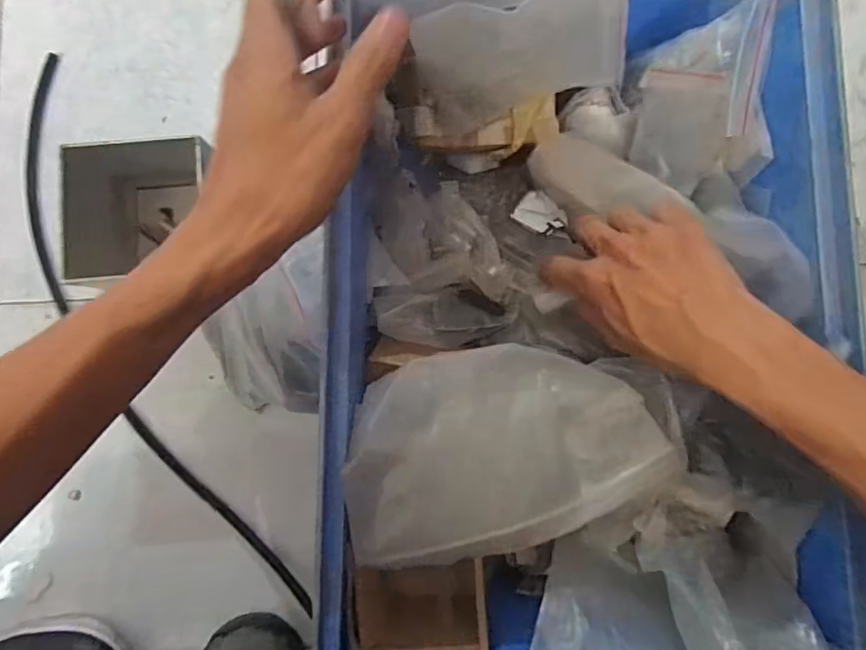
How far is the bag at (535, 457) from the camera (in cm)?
32.4
